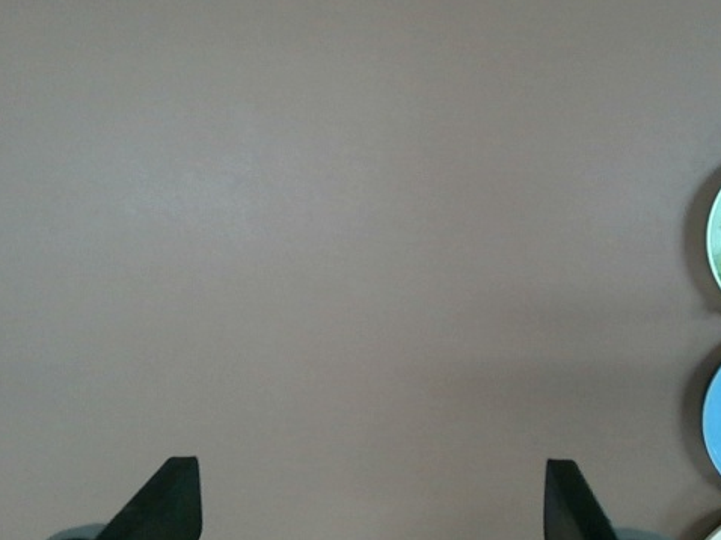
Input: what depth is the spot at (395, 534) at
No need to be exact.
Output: 66 centimeters or so.
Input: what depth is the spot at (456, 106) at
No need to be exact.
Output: 63 centimeters or so.
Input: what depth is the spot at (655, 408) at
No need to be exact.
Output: 63 centimeters or so.
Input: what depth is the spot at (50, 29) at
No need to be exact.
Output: 66 centimeters or so.
